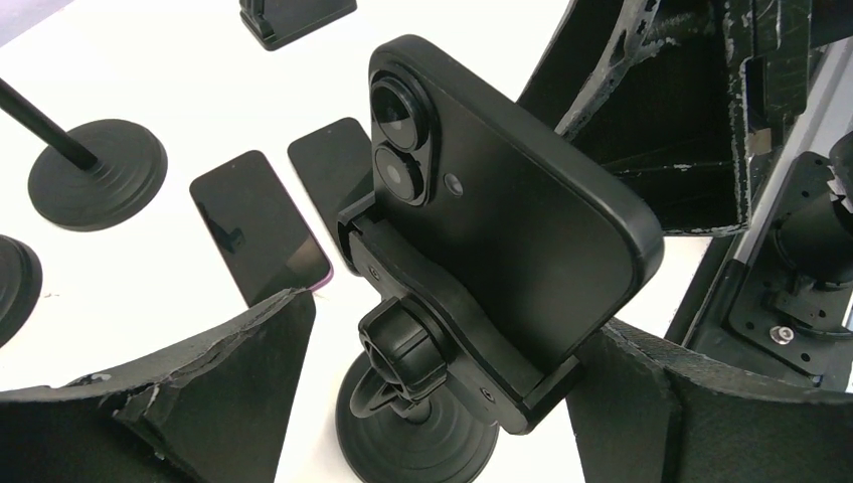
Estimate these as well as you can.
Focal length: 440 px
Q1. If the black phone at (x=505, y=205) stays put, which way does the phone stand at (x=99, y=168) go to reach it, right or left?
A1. Right

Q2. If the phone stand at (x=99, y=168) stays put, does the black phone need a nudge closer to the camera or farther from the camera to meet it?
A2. Farther

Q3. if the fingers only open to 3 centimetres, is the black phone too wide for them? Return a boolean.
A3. True

